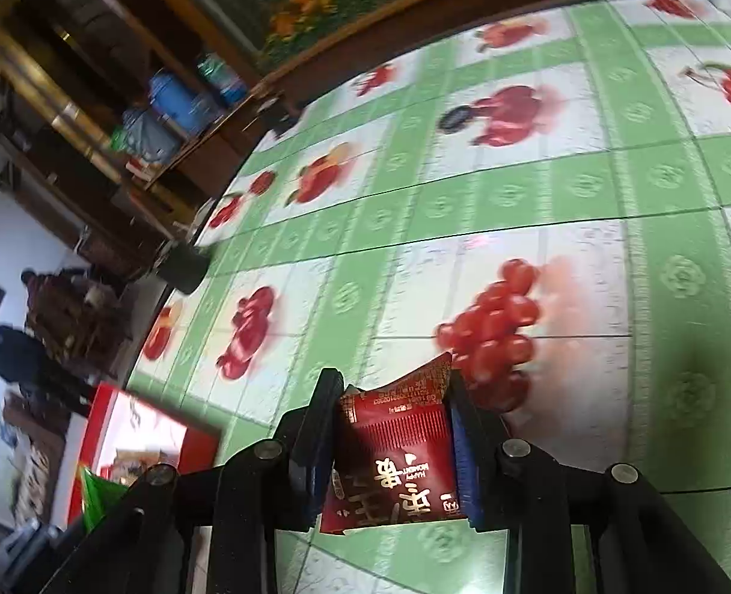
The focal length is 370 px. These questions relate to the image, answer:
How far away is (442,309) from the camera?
199 mm

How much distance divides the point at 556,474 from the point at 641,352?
9.8 cm

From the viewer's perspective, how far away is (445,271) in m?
0.21

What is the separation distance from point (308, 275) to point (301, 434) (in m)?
0.21

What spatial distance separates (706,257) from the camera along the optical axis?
0.12 m

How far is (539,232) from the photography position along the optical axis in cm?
18.5

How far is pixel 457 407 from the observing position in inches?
3.64

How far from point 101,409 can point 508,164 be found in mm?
517

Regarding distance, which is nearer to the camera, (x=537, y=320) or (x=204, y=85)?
(x=537, y=320)

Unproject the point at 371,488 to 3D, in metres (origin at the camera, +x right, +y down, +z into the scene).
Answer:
(0.001, 0.054, 0.094)

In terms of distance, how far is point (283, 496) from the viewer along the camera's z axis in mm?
73

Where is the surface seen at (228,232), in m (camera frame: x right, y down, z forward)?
(-0.178, -0.082, 0.451)

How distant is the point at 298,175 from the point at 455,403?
1.239 ft

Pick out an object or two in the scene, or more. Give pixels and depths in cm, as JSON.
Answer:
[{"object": "red snack packet", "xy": [397, 463], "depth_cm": 9.4}]

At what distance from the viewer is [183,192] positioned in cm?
195.3

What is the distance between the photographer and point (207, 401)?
0.29 metres

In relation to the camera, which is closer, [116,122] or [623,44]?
[623,44]

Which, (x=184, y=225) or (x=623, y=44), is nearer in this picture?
(x=623, y=44)
